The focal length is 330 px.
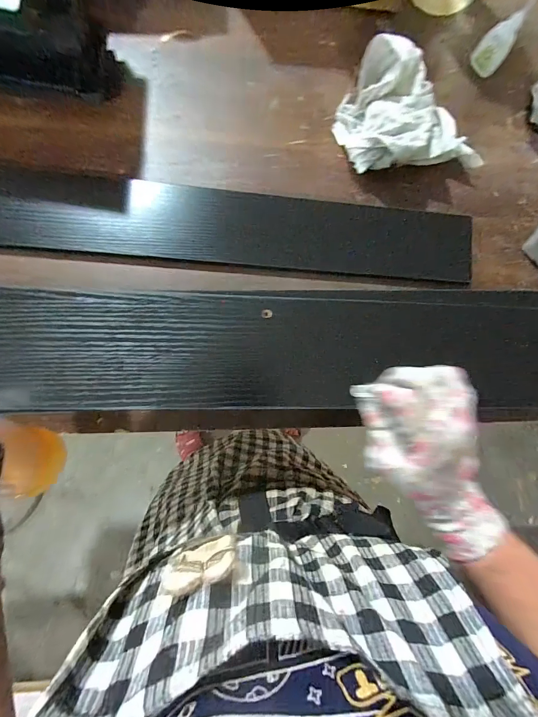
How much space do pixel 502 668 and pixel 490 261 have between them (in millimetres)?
486

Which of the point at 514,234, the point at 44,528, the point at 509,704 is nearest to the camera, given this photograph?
the point at 509,704

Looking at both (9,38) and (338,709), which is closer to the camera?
(338,709)

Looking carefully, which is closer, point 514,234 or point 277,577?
point 277,577

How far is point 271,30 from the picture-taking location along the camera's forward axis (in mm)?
452

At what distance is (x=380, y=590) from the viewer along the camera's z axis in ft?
0.685

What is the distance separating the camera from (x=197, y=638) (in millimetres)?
166

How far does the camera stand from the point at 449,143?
1.383 feet

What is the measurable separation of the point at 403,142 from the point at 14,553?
1.525 m

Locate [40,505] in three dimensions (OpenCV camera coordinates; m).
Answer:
(-0.777, 0.501, 1.112)

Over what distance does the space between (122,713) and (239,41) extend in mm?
662

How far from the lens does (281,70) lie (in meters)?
0.451

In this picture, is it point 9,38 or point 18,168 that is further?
point 18,168

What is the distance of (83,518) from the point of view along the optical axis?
1.117 m

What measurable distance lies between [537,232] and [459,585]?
1.636 feet

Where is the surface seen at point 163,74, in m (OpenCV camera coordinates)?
(-0.139, -0.375, 0.432)

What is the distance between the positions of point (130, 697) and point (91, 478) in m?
1.148

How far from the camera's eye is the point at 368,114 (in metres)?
0.429

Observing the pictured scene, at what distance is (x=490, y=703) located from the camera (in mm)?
151

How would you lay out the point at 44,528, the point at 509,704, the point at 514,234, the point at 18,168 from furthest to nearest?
the point at 44,528, the point at 514,234, the point at 18,168, the point at 509,704

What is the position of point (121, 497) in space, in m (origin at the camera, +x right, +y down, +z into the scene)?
(-0.511, 0.481, 1.135)

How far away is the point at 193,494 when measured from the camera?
1.656ft

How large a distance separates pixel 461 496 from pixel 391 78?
0.488 meters
